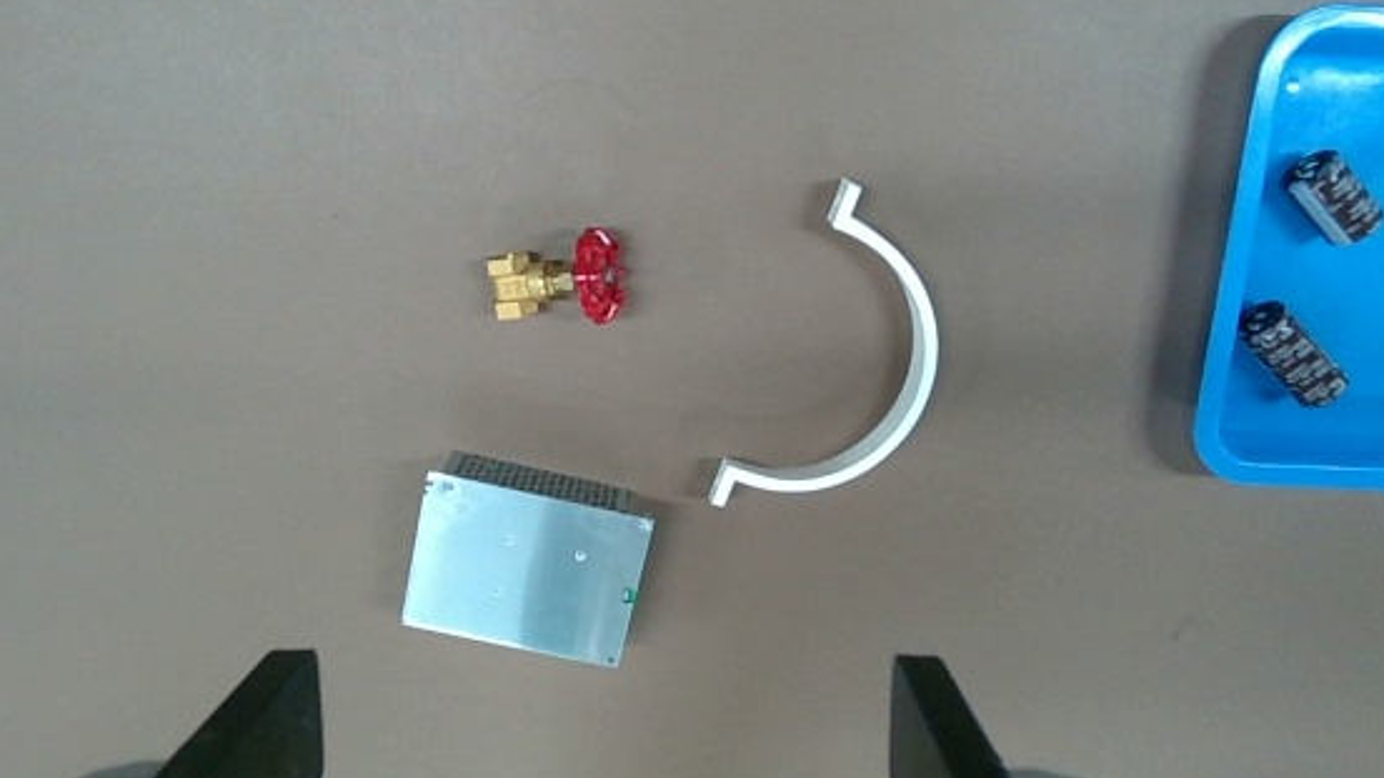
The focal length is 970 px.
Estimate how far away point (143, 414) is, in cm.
57.0
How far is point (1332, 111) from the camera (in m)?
0.53
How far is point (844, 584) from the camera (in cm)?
59.8
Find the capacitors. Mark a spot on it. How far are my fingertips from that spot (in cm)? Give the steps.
Where the fingertips would meet: at (605, 707), depth: about 16.4 cm
Capacitors: at (1295, 351), depth: about 53.4 cm
Ahead = object depth - fingertip depth = 53.4 - 16.4 = 37.0 cm
Right of the fingertips: about 35.9 cm
Down from the fingertips: about -5.6 cm
Total distance = sqrt(ahead^2 + right^2 + down^2) = sqrt(37.0^2 + 35.9^2 + (-5.6)^2) = 51.9 cm
